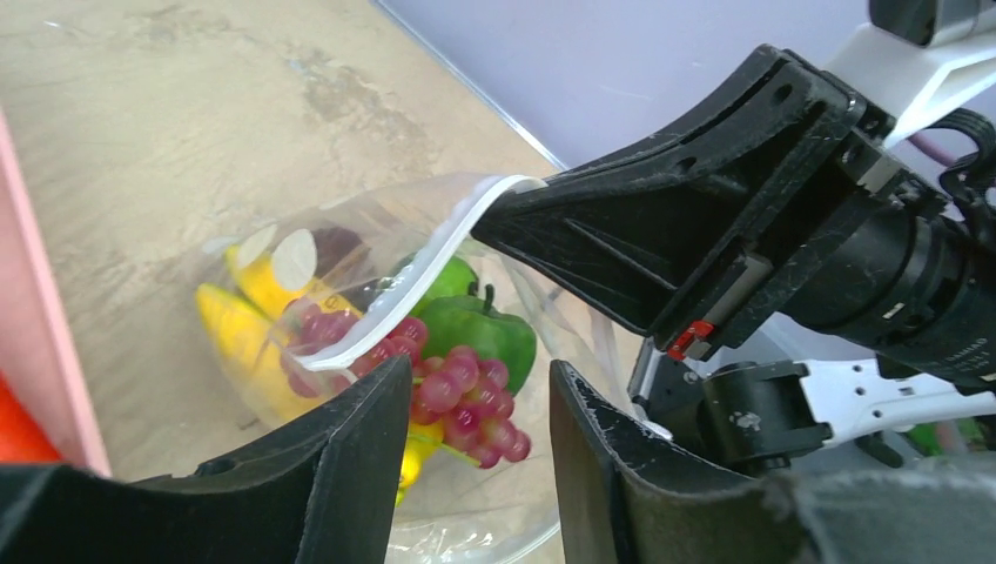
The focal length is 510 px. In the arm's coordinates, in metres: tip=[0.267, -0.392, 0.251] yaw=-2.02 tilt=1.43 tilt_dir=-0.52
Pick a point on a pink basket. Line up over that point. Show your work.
Pink basket: pixel (39, 363)
Where the gripper would land: (317, 499)
Offset right in the picture ≈ -0.166 m
Offset up in the picture ≈ 0.055 m
Picture right, in the arm's axes = (cos(yaw), sin(yaw)) = (cos(-2.02), sin(-2.02)) = (-0.434, -0.901)
Picture up, in the arm's axes = (-sin(yaw), cos(yaw)) = (0.901, -0.434)
Move = offset right × picture right + offset up × picture up = -0.166 × (-0.434, -0.901) + 0.055 × (0.901, -0.434) = (0.122, 0.126) m
Goal = tip + move = (0.267, -0.392) + (0.122, 0.126) = (0.389, -0.266) m
Length of the move = √(0.122² + 0.126²) = 0.175 m
Lined up already (within 0.02 m)? 0.175 ≥ 0.02, so no
